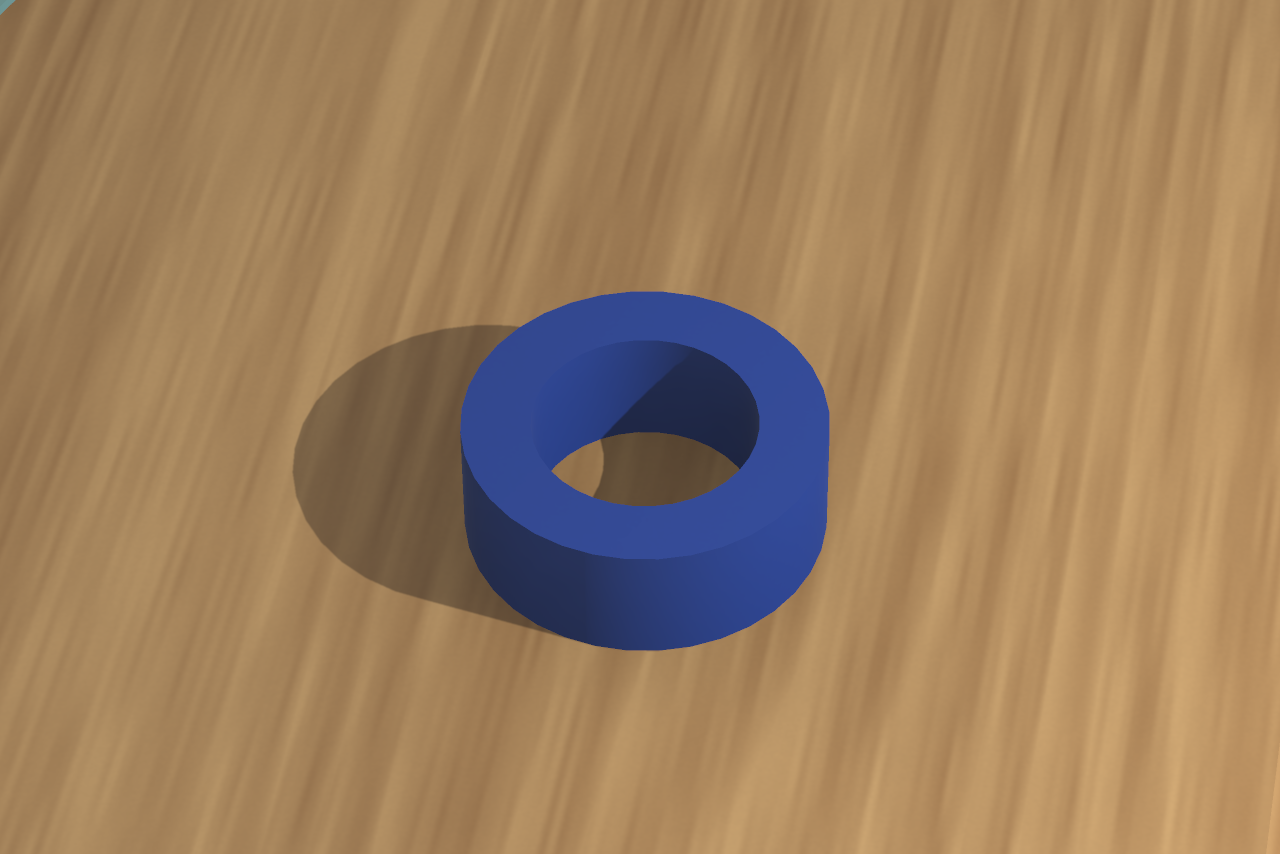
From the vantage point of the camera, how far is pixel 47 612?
0.669m

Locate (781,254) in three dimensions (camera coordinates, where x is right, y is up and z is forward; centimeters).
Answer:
(2.1, 2.6, 71.7)

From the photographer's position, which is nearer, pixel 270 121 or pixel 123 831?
pixel 123 831

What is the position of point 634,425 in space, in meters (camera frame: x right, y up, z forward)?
(-0.001, 0.000, 0.690)

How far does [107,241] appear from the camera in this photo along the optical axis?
2.361 ft

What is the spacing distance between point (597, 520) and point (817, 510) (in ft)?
0.108

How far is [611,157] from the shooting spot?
732mm

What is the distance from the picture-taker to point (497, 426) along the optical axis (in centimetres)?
66.6

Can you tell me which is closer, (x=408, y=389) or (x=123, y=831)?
(x=123, y=831)

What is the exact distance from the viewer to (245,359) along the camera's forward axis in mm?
702

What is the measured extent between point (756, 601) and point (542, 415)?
4.1cm

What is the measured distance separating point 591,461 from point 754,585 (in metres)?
0.039

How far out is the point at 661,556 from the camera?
2.131 ft

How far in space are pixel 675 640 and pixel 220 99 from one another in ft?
0.436

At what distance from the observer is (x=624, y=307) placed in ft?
2.239

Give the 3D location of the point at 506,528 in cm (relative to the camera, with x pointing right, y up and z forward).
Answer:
(-1.8, -1.4, 65.7)

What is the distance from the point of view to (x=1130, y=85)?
29.21 inches

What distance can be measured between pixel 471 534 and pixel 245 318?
5.9 cm

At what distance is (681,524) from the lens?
2.144 ft

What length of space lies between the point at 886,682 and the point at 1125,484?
5.1cm

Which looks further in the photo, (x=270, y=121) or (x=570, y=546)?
(x=270, y=121)
